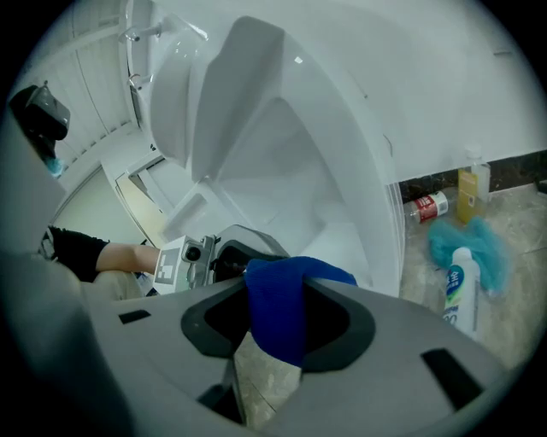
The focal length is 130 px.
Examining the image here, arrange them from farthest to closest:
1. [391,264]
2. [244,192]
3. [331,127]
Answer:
[244,192]
[391,264]
[331,127]

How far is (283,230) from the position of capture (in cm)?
36.8

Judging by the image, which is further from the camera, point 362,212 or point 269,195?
point 269,195

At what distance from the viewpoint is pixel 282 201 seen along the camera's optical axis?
0.36 meters

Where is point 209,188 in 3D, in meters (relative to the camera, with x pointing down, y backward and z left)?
(-0.065, -0.287, 0.156)

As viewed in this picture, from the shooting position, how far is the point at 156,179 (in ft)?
1.97

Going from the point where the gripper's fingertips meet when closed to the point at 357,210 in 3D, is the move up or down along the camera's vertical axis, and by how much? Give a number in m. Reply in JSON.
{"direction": "up", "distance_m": 0.058}

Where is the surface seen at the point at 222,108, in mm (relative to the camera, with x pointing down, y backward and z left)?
(-101, -97, 49)

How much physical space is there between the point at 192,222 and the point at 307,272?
40.0 cm

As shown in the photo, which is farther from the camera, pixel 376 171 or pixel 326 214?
pixel 326 214

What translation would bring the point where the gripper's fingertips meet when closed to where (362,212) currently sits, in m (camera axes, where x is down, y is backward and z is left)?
(-0.056, -0.007, -0.093)

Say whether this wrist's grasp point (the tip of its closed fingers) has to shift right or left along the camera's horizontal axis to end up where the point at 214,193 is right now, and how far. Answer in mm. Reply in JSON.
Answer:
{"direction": "left", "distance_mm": 137}

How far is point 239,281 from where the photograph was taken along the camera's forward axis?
0.291 feet

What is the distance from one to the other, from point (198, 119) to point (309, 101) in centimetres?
10.0

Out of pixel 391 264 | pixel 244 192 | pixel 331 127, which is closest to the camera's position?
pixel 331 127

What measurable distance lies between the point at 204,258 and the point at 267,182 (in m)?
0.25

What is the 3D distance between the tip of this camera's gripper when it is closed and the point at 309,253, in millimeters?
295

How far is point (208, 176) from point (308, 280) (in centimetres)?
30.3

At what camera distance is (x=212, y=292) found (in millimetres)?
68

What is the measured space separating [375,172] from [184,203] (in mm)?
396

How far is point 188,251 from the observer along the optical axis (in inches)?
5.54

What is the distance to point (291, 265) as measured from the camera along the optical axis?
0.309 ft

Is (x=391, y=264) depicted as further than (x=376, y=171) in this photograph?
Yes

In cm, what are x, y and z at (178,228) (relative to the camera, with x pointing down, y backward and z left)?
(4.5, -37.8, 32.9)

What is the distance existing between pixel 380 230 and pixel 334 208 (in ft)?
0.78

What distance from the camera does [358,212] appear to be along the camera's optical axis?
116 mm

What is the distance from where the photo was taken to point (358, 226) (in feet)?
0.41
